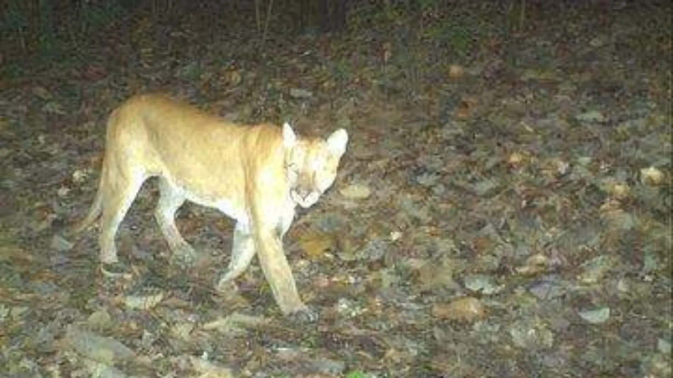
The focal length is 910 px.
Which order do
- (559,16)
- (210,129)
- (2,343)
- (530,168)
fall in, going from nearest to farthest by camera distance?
(2,343), (210,129), (530,168), (559,16)

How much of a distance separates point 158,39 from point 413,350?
31.2 ft

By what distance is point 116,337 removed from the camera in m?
5.46

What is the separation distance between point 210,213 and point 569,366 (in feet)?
11.7

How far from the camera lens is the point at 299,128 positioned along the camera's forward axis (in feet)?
30.5

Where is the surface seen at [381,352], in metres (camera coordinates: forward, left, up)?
(5.52, -0.27, -0.99)

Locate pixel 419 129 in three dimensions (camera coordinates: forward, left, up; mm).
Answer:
(8891, -809, 581)

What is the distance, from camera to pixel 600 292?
20.2 feet

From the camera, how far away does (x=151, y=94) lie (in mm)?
6660

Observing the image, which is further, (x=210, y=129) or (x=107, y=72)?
(x=107, y=72)

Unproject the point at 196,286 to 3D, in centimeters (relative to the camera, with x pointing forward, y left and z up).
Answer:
(641, 98, -68)

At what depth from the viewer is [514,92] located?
9398 mm

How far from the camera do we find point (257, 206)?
230 inches

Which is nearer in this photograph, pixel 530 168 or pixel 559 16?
pixel 530 168

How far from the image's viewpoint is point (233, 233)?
293 inches

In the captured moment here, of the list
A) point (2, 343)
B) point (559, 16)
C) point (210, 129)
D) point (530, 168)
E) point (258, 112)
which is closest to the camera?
point (2, 343)

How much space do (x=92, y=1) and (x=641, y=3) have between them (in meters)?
8.53

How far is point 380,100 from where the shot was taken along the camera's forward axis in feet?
31.7

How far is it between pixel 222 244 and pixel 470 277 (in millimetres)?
2035

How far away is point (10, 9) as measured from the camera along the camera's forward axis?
1339cm

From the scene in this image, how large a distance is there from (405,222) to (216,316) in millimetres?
1993

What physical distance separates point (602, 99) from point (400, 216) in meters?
2.89
